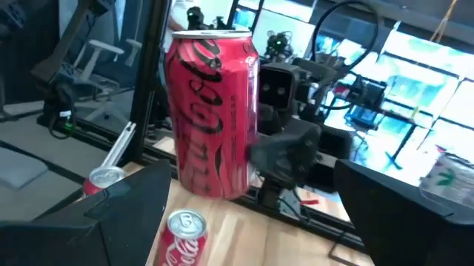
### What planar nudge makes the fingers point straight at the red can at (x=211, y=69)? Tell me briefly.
I'd say 25 mm left and 40 mm up.

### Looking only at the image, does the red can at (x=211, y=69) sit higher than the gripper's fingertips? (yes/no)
Yes.

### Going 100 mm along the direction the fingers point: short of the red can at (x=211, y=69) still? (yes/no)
no

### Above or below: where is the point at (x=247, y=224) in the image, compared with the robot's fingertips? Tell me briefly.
The point at (x=247, y=224) appears below the robot's fingertips in the image.

